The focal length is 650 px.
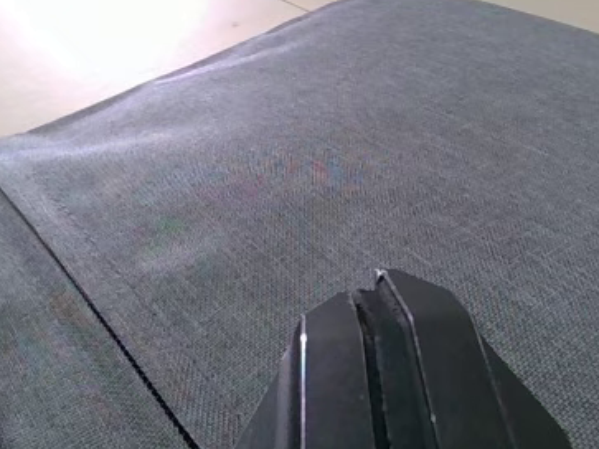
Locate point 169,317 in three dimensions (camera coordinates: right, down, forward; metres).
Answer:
(-0.025, 0.018, 0.126)

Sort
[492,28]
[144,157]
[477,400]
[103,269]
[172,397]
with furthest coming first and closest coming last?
[492,28] → [144,157] → [103,269] → [172,397] → [477,400]

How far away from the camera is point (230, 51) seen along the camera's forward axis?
0.258 metres

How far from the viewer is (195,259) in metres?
0.138

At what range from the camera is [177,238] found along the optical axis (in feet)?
0.479

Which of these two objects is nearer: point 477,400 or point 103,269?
point 477,400

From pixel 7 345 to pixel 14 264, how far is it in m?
0.028

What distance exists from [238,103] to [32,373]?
110 millimetres

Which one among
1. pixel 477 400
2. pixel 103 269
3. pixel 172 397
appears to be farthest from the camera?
pixel 103 269

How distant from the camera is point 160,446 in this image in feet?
0.336

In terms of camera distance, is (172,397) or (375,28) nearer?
(172,397)

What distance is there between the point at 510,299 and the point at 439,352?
0.181 feet

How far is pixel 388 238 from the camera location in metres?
0.139

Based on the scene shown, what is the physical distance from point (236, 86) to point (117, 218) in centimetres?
7.6

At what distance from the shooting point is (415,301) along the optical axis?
0.087 m

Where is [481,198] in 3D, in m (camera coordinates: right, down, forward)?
(0.041, -0.006, 0.147)

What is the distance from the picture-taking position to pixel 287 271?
0.434ft

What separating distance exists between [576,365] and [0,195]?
149 mm

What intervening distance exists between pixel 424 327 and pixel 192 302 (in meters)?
0.063

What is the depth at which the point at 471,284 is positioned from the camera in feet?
0.408

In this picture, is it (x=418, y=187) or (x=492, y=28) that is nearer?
(x=418, y=187)

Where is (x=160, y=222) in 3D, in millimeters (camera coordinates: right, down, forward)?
(-32, 0, 152)

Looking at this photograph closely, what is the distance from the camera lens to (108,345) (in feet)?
0.399
